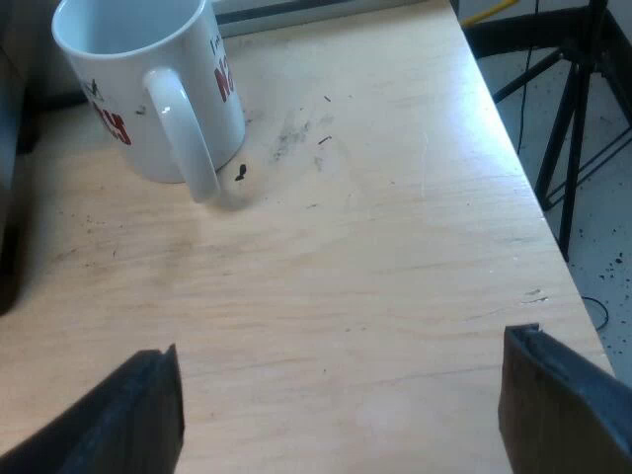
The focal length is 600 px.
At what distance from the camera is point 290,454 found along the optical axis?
274 millimetres

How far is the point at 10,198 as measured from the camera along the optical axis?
14.98 inches

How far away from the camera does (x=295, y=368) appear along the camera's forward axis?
297 mm

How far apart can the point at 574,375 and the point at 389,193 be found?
27.1cm

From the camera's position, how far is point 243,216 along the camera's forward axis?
35.5cm

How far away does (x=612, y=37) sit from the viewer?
1.482 meters

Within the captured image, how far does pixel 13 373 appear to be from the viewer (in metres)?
0.311

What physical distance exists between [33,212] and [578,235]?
1127mm

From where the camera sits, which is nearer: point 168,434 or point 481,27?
point 168,434

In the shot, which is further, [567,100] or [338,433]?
[567,100]

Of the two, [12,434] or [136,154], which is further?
[136,154]

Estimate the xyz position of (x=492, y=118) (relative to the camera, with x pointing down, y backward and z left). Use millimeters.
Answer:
(-82, -382, -105)

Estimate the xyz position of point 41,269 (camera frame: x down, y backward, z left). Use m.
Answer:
(0.012, -0.347, 0.161)

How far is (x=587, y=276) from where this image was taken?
3.932 feet

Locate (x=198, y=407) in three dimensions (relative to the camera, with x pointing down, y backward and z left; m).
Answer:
(0.077, -0.291, 0.060)

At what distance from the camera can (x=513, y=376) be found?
0.345 ft

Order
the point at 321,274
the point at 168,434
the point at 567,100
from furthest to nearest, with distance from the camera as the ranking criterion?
the point at 567,100 > the point at 321,274 > the point at 168,434

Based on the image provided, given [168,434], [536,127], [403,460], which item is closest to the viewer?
[168,434]

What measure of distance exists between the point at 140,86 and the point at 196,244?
0.091 m

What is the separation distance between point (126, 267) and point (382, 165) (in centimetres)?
16.1

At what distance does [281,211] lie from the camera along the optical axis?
35.4cm

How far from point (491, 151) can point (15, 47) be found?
0.991 feet

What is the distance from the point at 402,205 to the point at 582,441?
0.887 ft
